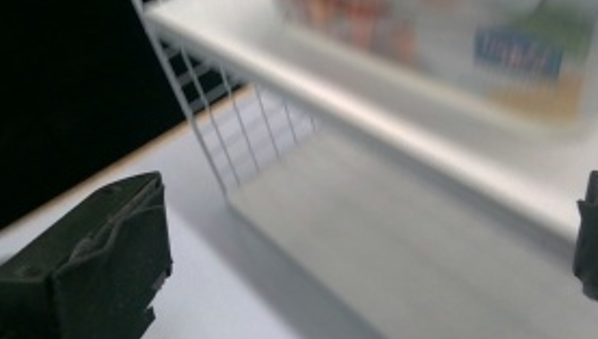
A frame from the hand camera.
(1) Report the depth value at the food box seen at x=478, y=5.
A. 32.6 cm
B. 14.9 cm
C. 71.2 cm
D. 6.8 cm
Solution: B
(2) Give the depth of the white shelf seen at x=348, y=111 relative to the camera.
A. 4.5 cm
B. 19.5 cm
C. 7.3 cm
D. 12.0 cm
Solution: B
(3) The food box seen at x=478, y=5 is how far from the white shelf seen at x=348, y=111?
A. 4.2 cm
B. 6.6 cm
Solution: B
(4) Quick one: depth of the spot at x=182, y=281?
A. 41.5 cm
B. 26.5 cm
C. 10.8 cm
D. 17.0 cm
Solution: A
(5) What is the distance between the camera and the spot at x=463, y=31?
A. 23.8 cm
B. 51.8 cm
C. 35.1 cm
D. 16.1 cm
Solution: D
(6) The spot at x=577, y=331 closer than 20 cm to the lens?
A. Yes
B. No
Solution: B
